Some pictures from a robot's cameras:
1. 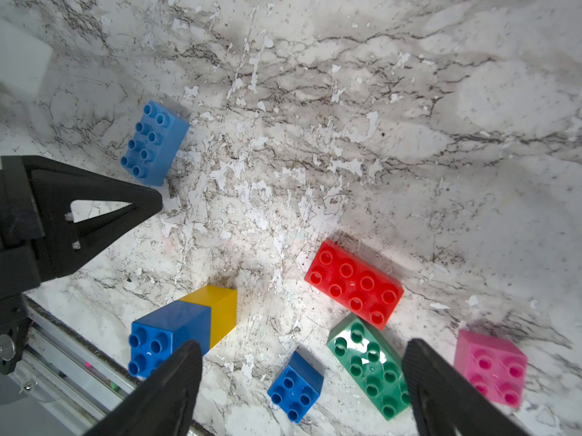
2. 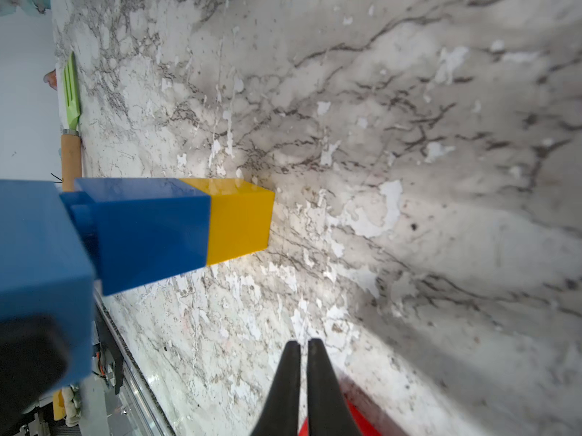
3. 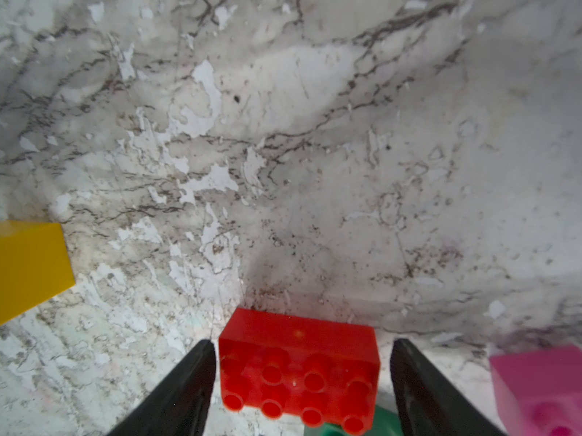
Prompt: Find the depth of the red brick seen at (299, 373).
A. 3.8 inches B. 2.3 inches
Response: A. 3.8 inches

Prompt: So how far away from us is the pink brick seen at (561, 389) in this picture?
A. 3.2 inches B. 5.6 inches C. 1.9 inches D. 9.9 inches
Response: A. 3.2 inches

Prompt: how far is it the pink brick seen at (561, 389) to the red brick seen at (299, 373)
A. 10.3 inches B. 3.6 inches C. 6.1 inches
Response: B. 3.6 inches

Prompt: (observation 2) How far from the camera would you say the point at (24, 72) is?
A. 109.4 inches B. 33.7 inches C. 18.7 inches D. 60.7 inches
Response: C. 18.7 inches

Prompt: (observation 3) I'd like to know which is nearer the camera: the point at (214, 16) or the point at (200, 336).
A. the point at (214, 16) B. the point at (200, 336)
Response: A. the point at (214, 16)

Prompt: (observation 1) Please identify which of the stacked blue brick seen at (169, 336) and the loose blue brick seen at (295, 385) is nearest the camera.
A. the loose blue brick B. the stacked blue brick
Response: B. the stacked blue brick

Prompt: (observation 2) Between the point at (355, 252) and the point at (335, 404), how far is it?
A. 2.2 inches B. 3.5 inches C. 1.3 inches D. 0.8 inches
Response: A. 2.2 inches

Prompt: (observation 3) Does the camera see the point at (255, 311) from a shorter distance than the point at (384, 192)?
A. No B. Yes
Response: A. No

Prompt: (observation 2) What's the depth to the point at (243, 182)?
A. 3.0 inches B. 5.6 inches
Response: B. 5.6 inches

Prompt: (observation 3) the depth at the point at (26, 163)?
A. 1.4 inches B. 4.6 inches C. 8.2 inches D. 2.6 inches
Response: B. 4.6 inches

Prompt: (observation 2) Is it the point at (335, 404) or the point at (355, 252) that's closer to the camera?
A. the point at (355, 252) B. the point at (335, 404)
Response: B. the point at (335, 404)

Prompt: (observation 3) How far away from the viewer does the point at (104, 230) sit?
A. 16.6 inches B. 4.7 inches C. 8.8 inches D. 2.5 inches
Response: B. 4.7 inches

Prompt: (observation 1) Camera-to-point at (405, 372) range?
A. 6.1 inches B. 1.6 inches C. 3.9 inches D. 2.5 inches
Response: C. 3.9 inches

